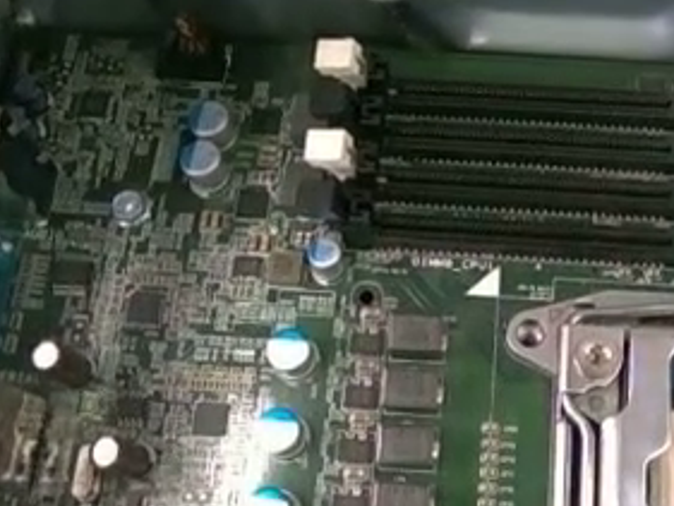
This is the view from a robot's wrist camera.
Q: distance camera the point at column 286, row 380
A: 0.183 metres
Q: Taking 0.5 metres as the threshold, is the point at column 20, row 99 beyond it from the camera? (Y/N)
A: N
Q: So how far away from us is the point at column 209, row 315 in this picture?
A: 0.191 metres
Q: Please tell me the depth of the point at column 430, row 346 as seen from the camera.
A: 0.175 metres
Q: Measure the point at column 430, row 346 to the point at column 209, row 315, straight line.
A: 0.045 metres
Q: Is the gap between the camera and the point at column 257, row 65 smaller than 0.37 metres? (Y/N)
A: Y
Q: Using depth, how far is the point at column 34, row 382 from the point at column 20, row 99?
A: 0.060 metres
